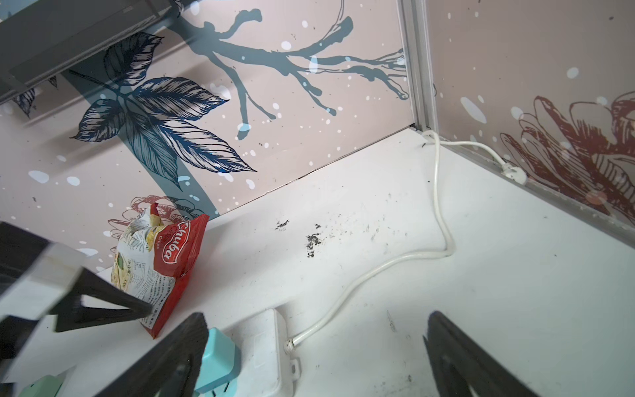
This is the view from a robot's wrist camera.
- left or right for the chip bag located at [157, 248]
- Left.
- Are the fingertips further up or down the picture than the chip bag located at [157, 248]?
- Down.
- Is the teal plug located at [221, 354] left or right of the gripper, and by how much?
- Left: 8.2 cm.
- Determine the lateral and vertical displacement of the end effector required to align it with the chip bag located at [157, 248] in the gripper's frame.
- Left: 26.2 cm, down: 15.6 cm.
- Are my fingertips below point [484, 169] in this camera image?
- Yep.
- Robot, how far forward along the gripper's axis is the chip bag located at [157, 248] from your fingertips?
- About 23.6 cm.
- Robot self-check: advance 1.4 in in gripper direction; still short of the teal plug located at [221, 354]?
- Yep.
